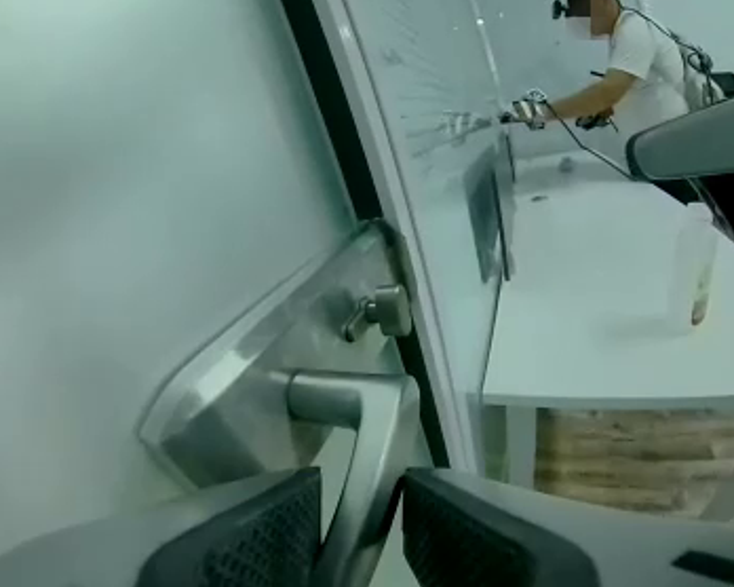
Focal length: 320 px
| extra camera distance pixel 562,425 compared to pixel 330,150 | 85 centimeters. |
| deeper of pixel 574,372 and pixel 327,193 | Pixel 574,372. |
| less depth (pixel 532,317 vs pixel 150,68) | Pixel 150,68. |
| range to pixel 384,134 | 20 centimeters. |
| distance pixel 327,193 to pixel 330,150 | 3 centimeters. |
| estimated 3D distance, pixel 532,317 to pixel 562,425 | 80 centimeters. |
